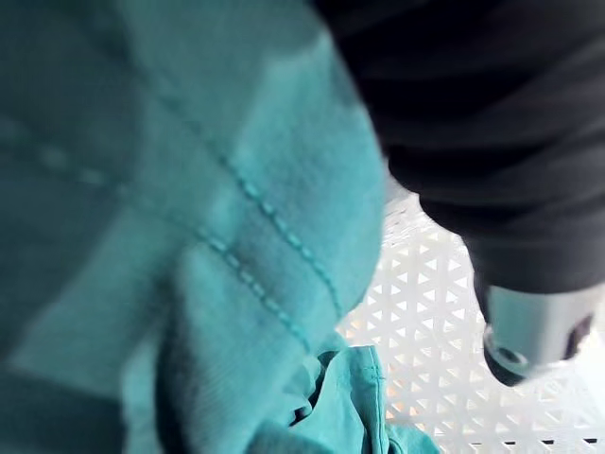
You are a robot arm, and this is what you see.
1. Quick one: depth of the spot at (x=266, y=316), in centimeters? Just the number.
6.6
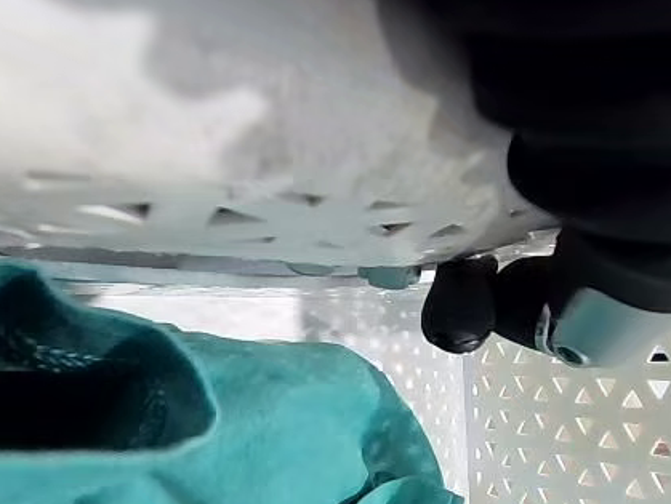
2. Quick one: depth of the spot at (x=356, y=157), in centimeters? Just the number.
7.0
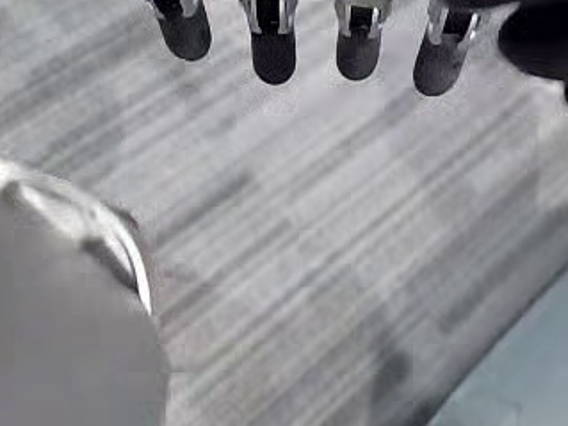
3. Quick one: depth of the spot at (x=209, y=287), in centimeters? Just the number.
59.4
